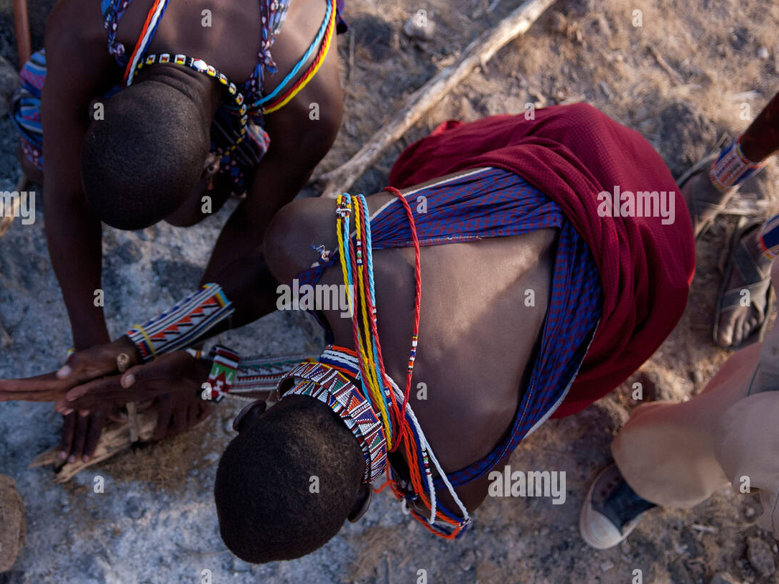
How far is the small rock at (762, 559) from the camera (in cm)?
254.3
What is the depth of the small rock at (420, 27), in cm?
303.5
